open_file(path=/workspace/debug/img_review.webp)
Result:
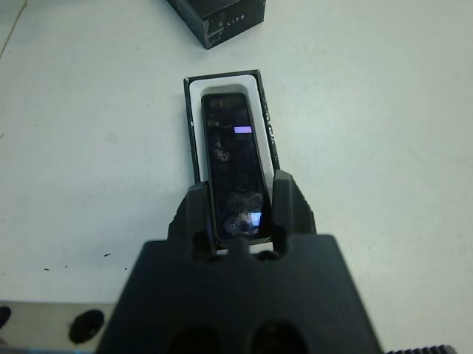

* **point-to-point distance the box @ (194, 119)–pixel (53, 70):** 0.12 m.
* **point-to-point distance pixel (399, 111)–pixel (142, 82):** 0.19 m.
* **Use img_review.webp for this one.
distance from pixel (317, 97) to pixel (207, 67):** 0.09 m.
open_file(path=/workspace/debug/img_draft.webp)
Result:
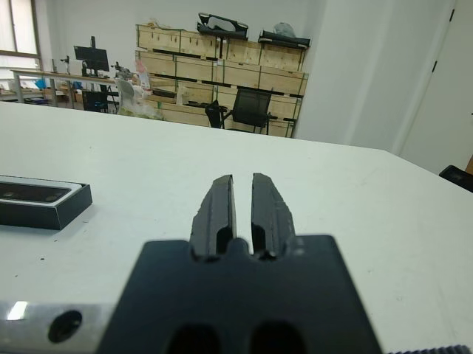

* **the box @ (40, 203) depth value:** 0.17 m.
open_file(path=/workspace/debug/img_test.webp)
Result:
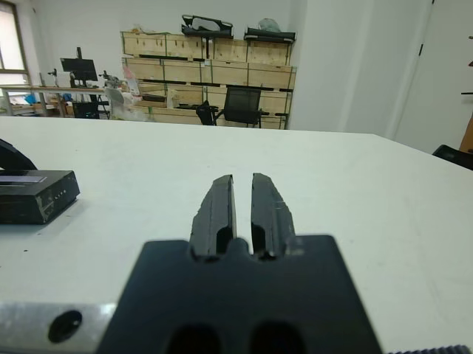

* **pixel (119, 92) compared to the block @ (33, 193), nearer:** The block @ (33, 193).
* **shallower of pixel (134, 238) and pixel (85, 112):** Pixel (134, 238).
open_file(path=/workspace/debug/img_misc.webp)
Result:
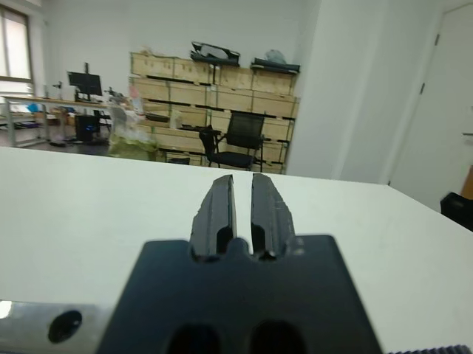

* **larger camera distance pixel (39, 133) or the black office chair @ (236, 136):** Pixel (39, 133).
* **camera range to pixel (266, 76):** 2.86 m.
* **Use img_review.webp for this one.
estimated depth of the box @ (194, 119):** 0.13 m.
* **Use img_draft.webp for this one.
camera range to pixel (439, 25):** 2.21 m.
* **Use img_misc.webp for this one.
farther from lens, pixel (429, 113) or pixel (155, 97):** Pixel (155, 97).
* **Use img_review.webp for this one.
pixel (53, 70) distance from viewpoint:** 0.16 m.
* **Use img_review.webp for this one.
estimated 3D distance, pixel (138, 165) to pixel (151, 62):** 0.08 m.
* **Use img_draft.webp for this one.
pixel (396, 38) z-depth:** 2.32 m.
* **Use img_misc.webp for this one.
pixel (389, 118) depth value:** 2.58 m.
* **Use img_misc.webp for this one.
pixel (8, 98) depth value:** 2.92 m.
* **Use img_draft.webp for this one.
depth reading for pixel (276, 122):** 2.94 m.
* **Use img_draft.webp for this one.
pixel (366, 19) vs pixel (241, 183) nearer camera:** Pixel (241, 183).
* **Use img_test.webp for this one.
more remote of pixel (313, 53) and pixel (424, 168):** Pixel (313, 53).
